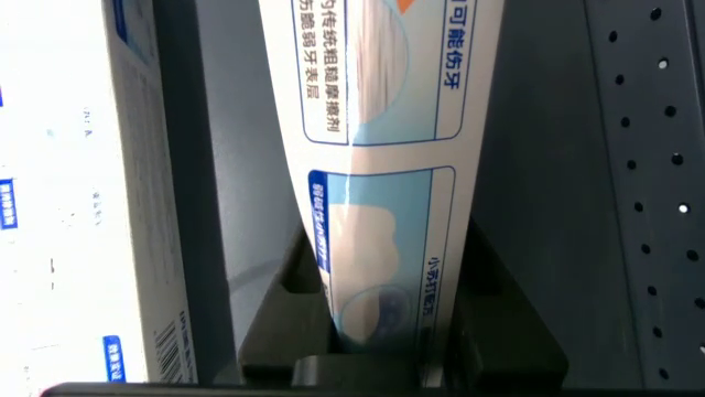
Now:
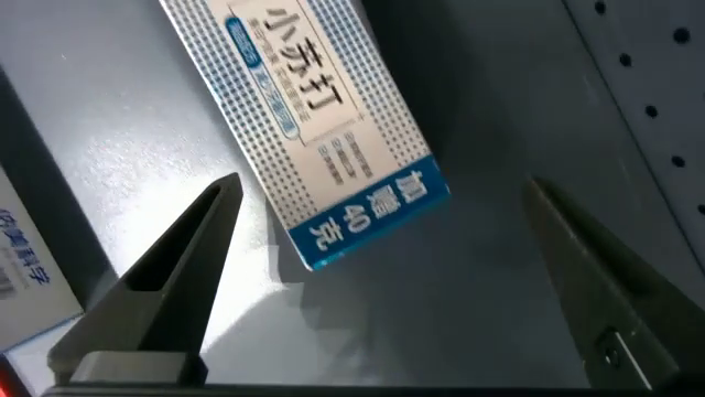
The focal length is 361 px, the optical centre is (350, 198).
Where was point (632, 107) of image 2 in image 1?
[647, 361]
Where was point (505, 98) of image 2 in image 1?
[565, 323]
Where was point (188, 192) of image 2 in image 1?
hidden
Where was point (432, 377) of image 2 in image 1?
out of view
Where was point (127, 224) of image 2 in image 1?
hidden
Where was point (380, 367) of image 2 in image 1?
out of view
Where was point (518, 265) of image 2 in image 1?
out of view
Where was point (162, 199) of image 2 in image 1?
hidden
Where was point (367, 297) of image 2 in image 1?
out of view
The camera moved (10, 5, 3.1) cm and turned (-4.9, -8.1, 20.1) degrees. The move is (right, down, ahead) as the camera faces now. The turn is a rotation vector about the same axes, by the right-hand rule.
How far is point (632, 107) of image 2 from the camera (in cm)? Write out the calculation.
Match in image 1: (647, 361)
Lens distortion: small
With the camera's turn undone = (647, 361) rotated by (4.9, 8.1, -20.1) degrees = (775, 213)
Disparity in x = 775 - 632 = 143 px
Pixels from centre = 775 - 350 = 425 px
Depth = (focal length · move right - pixels from centre · move ahead) / disparity = (361 · 10 - 425 · 3.1) / 143 = (3610 - 1317.5) / 143 = 2292.5 / 143 = 16.0 cm
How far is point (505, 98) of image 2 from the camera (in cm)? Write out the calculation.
Match in image 1: (565, 323)
Lens distortion: small
With the camera's turn undone = (565, 323) rotated by (4.9, 8.1, -20.1) degrees = (664, 204)
Disparity in x = 664 - 505 = 159 px
Pixels from centre = 664 - 350 = 314 px
Depth = (focal length · move right - pixels from centre · move ahead) / disparity = (361 · 10 - 314 · 3.1) / 159 = (3610 - 973.4) / 159 = 2636.6 / 159 = 16.6 cm
